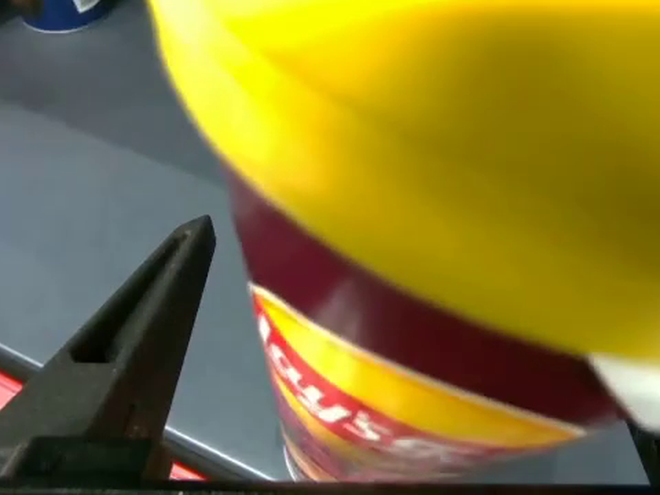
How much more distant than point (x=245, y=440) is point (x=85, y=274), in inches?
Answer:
Estimated 1.7 inches.
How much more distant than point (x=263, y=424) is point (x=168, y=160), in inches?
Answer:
Estimated 3.6 inches.
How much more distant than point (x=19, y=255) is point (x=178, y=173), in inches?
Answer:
Estimated 1.7 inches.
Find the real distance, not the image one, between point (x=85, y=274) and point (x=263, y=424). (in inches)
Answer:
~4.8 inches
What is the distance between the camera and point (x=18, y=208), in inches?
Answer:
I'd estimate 10.2 inches.
